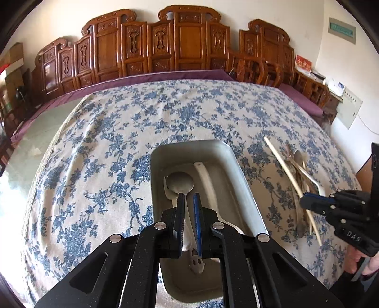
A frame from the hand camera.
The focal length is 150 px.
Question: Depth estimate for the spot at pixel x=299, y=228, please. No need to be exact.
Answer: 18 centimetres

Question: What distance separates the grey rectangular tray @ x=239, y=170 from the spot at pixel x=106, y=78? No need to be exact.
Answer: 133 centimetres

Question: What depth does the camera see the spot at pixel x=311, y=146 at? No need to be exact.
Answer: 32 centimetres

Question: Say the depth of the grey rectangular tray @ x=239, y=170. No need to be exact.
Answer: 19 centimetres

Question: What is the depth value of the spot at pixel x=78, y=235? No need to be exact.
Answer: 16 centimetres

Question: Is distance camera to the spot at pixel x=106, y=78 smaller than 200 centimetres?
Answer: yes

